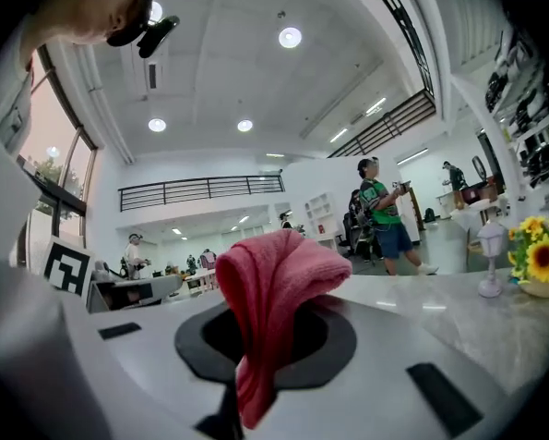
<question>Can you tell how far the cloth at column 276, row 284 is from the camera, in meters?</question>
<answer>That's 0.072 meters.</answer>
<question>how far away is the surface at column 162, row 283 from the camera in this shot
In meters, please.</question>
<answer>Close to 0.127 meters.</answer>
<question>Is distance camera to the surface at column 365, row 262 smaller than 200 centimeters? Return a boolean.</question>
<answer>False</answer>
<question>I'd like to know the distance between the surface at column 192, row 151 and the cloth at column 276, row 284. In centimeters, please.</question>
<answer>Estimated: 583.5 centimeters.</answer>
